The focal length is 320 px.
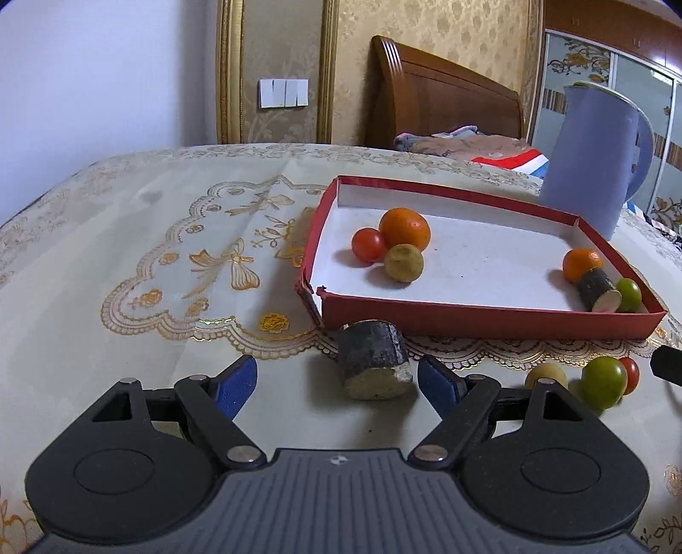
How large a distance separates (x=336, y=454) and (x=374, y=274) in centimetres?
18.7

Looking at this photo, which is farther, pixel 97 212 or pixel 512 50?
pixel 512 50

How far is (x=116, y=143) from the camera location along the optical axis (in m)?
0.64

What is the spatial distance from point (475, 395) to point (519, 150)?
5.920ft

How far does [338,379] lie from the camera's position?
164 mm

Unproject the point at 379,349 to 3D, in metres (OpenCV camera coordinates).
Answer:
(0.019, 0.030, 0.144)

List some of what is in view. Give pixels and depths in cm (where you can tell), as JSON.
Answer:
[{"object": "green fruit", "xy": [604, 382], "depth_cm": 13.5}, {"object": "red shallow box", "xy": [468, 317], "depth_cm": 17.2}, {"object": "cream embroidered cloth", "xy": [148, 238], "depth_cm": 26.8}, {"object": "yellow-brown fruit", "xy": [405, 263], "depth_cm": 22.2}, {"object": "yellow fruit", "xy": [544, 374]}, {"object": "blue kettle", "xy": [596, 154], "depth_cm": 31.8}]

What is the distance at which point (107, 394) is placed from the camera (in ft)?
0.25

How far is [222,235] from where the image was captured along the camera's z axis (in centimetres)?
28.1

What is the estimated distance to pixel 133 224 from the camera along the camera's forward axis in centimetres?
29.2

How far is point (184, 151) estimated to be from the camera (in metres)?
0.55

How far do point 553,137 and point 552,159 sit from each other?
133.10 inches

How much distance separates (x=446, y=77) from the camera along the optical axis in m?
1.26

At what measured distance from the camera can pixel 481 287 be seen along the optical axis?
0.24 m

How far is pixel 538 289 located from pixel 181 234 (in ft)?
1.08

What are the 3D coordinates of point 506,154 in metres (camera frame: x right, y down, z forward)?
(0.794, -0.604, 1.267)

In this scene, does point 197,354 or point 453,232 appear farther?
point 453,232

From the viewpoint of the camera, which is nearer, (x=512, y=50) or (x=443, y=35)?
(x=443, y=35)
